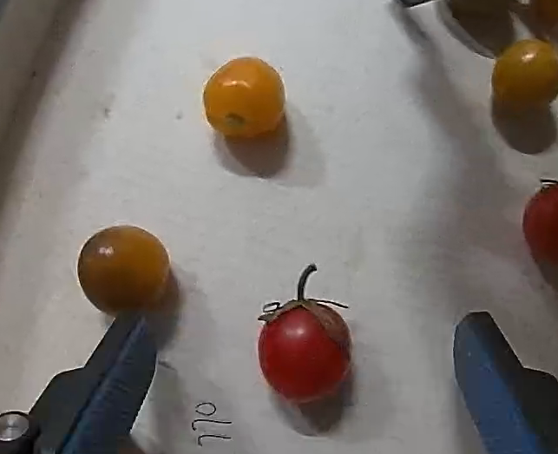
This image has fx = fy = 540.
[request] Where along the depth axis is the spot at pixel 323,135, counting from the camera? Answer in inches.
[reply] Looks like 5.9 inches.
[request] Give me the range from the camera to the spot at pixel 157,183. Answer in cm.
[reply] I'd estimate 14.7 centimeters.
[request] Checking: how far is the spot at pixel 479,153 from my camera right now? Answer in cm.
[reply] The camera is 14.7 centimeters from the spot at pixel 479,153.
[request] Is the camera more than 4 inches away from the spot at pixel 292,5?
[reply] yes
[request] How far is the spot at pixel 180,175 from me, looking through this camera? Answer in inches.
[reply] Roughly 5.8 inches from the viewpoint.
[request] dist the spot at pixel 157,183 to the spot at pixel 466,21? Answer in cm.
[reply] They're about 11.0 centimeters apart.
